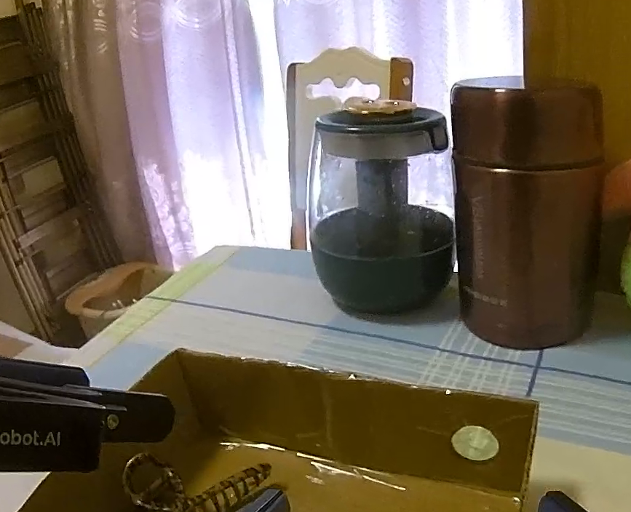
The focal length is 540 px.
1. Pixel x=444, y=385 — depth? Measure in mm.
358mm.
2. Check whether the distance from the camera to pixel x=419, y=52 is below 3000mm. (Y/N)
Y.
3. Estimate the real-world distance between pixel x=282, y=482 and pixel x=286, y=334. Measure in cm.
16.8cm.
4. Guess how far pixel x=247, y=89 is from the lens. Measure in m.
1.514m.
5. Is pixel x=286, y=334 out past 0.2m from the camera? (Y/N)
Y.
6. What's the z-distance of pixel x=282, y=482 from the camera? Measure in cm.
29.0cm.
